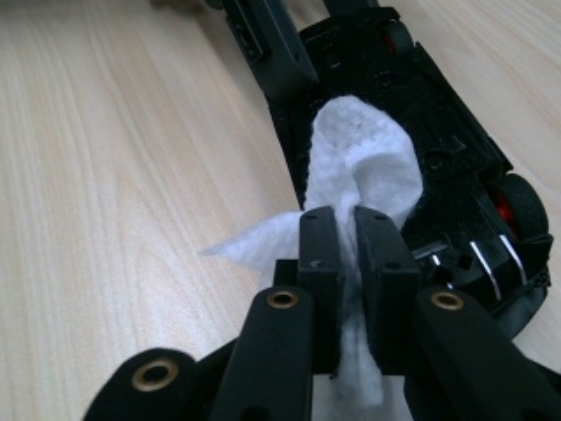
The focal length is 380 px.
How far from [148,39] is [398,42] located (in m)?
0.155

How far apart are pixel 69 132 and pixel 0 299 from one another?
0.085 m

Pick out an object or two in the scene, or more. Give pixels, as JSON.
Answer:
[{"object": "wipe", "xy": [363, 167]}]

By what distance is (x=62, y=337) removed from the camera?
0.145 meters

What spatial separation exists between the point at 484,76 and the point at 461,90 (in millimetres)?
16

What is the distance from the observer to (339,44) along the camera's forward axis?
0.524 feet

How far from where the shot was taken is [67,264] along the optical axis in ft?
0.524

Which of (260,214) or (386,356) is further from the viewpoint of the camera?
(260,214)

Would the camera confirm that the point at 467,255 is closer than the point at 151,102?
Yes

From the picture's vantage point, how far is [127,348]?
140 millimetres

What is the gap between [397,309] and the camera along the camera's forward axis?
0.070m

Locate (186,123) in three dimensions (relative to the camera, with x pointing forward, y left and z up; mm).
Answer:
(192, 46, 43)

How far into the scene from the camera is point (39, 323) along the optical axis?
0.149m

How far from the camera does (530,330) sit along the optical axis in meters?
0.126

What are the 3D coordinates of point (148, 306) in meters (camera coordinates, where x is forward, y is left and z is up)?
(0.147, 0.050, -0.036)

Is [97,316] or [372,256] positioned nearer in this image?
[372,256]

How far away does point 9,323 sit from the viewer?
0.492 feet

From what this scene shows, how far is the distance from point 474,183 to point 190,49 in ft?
0.599
